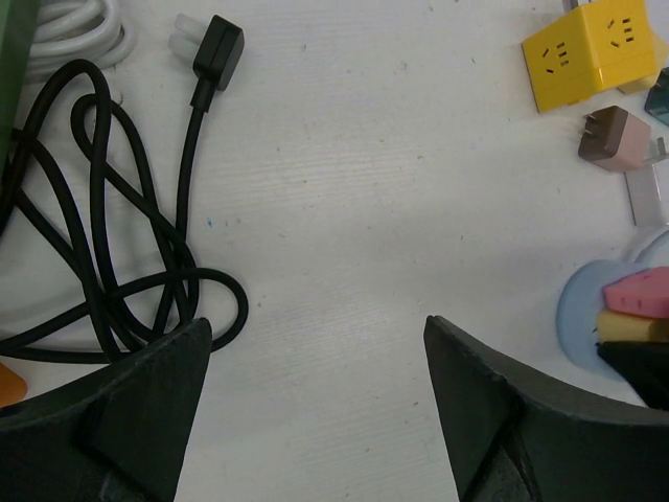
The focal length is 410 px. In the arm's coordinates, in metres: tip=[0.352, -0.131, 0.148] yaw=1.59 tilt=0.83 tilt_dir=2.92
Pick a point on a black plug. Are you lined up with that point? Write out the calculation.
Black plug: at (217, 47)
Going straight down, the gripper lands at: (275, 282)
Error right in the image ~ -0.037 m
Error up in the image ~ 0.139 m
Image right, in the arm's axes = (cos(yaw), sin(yaw)) = (cos(1.59), sin(1.59)) = (-0.019, 1.000)
Image up, in the arm's axes = (-sin(yaw), cos(yaw)) = (-1.000, -0.019)
Move = error right * image right + error up * image up = -0.037 * (-0.019, 1.000) + 0.139 * (-1.000, -0.019) = (-0.138, -0.040) m
Target = tip + move = (0.352, -0.131) + (-0.138, -0.040) = (0.214, -0.171) m
Distance to move = sqrt((-0.138)**2 + (-0.040)**2) = 0.144 m
Lined up (within 0.02 m)? 0.144 >= 0.02, so no
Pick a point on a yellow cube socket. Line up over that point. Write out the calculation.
Yellow cube socket: at (586, 51)
Going straight down, the gripper lands at: (275, 282)
Error right in the image ~ 0.205 m
Error up in the image ~ 0.159 m
Image right, in the arm's axes = (cos(yaw), sin(yaw)) = (cos(1.59), sin(1.59)) = (-0.019, 1.000)
Image up, in the arm's axes = (-sin(yaw), cos(yaw)) = (-1.000, -0.019)
Move = error right * image right + error up * image up = 0.205 * (-0.019, 1.000) + 0.159 * (-1.000, -0.019) = (-0.163, 0.202) m
Target = tip + move = (0.352, -0.131) + (-0.163, 0.202) = (0.189, 0.071) m
Distance to move = sqrt((-0.163)**2 + 0.202**2) = 0.260 m
Already lined up (within 0.02 m)? 0.260 >= 0.02, so no
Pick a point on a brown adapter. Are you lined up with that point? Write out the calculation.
Brown adapter: at (618, 136)
Going straight down, the gripper lands at: (275, 282)
Error right in the image ~ 0.270 m
Error up in the image ~ 0.113 m
Image right, in the arm's axes = (cos(yaw), sin(yaw)) = (cos(1.59), sin(1.59)) = (-0.019, 1.000)
Image up, in the arm's axes = (-sin(yaw), cos(yaw)) = (-1.000, -0.019)
Move = error right * image right + error up * image up = 0.270 * (-0.019, 1.000) + 0.113 * (-1.000, -0.019) = (-0.118, 0.268) m
Target = tip + move = (0.352, -0.131) + (-0.118, 0.268) = (0.234, 0.137) m
Distance to move = sqrt((-0.118)**2 + 0.268**2) = 0.293 m
Lined up (within 0.02 m)? 0.293 >= 0.02, so no
